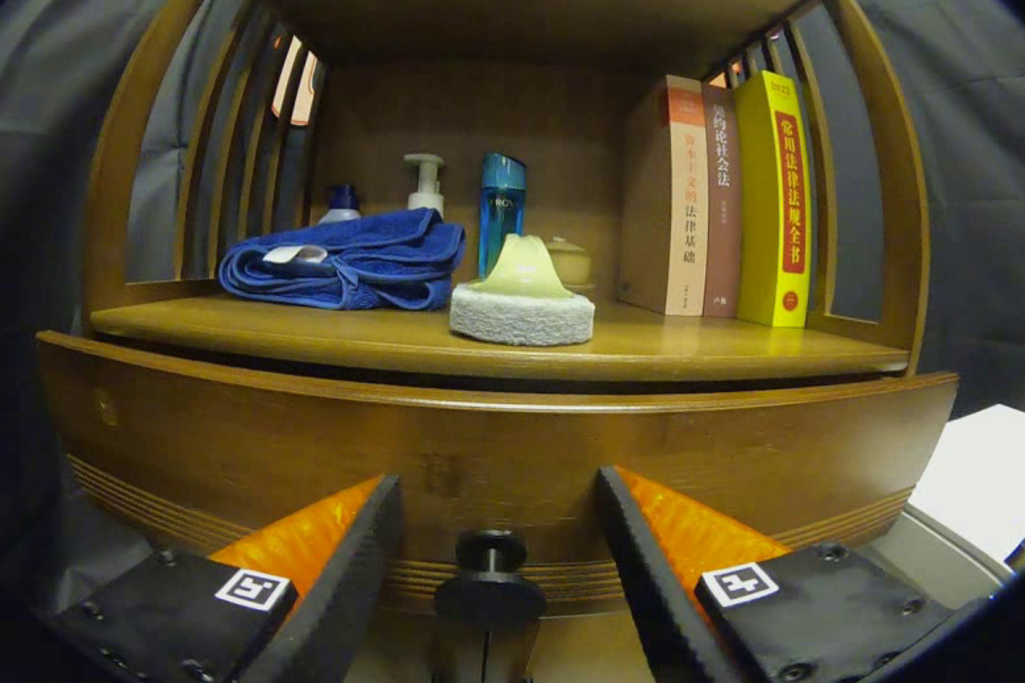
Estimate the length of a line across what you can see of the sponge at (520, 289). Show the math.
Physical span ≈ 6.5 cm
Opposite edges: (461, 284), (580, 295)
Span in the image = √((580 - 461)² + (295 - 284)²) = 120 px
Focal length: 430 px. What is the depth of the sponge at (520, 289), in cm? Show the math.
Depth = focal length · physical span / span in the image = 430 · 6.5 / 120 = 23.3 cm
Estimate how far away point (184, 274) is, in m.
0.301
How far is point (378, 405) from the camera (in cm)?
14.3
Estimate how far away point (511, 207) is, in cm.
49.1
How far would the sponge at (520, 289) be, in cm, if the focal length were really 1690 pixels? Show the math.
Depth = focal length · physical span / span in the image = 1690 · 6.5 / 120 = 91.5 cm
